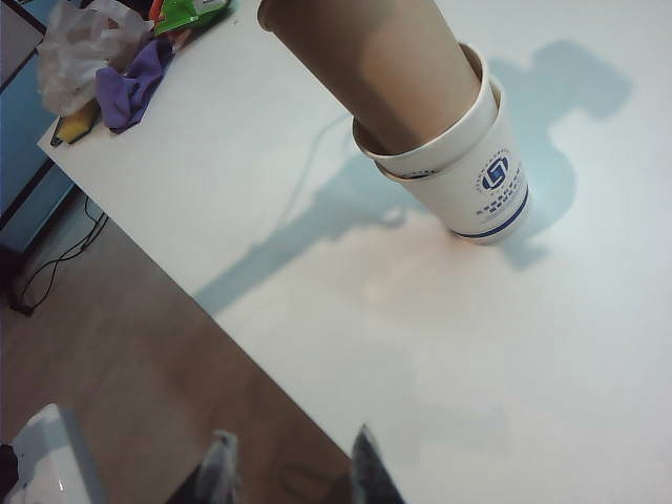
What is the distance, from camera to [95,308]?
2134mm

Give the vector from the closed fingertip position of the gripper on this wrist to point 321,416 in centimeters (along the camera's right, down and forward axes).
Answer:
(-0.4, 7.1, 21.6)

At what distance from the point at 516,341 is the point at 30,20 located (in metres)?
2.860

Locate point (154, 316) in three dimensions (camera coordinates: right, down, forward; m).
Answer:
(-0.718, 0.254, 1.839)

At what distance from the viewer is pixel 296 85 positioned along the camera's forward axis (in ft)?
1.772

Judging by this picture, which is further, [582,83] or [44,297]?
[44,297]

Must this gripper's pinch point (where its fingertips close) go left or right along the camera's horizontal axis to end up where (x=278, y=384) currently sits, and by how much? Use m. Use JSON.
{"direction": "left", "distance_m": 0.037}

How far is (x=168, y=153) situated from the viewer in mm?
650

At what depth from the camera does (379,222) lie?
36.6cm

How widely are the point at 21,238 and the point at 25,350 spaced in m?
0.859

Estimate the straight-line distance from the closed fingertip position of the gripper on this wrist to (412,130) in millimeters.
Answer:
161

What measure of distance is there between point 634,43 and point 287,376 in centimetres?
32.5

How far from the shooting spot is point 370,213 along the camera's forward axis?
0.376m

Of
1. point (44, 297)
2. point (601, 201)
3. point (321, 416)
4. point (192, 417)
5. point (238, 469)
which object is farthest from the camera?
point (44, 297)

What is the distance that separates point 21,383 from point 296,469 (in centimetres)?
165.3

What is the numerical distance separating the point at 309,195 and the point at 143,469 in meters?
1.380

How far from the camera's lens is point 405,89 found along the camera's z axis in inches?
8.13

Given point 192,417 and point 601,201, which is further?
point 192,417

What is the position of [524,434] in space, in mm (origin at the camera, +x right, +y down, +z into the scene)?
(91, 92, 240)

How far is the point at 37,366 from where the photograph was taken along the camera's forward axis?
215.6cm

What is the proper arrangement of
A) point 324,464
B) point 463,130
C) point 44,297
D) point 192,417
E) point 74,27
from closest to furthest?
point 463,130, point 74,27, point 324,464, point 192,417, point 44,297

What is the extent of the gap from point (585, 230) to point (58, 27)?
2.831ft

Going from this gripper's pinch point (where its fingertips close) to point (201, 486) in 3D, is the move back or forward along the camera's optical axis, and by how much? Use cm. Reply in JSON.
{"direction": "back", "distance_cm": 1.8}

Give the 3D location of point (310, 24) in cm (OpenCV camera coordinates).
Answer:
(-1.2, -8.8, 18.7)

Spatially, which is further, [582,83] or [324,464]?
[324,464]

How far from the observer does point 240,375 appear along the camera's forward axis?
4.715 ft

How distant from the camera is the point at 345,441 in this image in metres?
0.293
